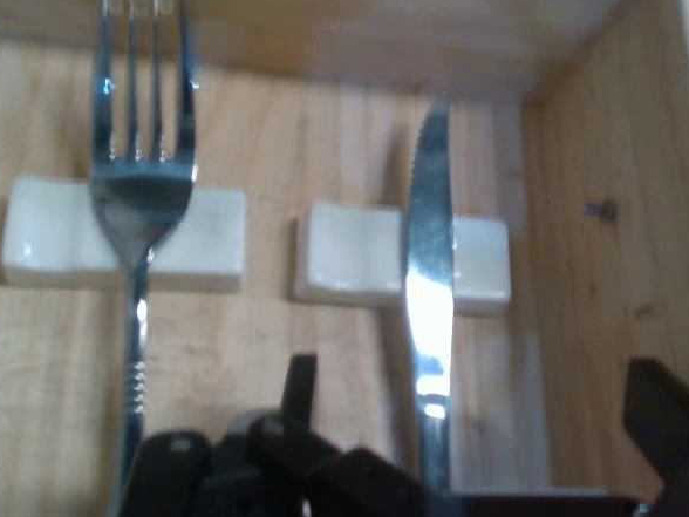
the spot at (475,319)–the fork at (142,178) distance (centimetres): 12.7
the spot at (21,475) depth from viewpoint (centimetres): 21.1
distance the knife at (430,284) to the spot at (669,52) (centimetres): 10.1
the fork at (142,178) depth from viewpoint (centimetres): 22.4
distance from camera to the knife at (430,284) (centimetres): 24.0
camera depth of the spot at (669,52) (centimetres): 21.4
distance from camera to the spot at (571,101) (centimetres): 26.6
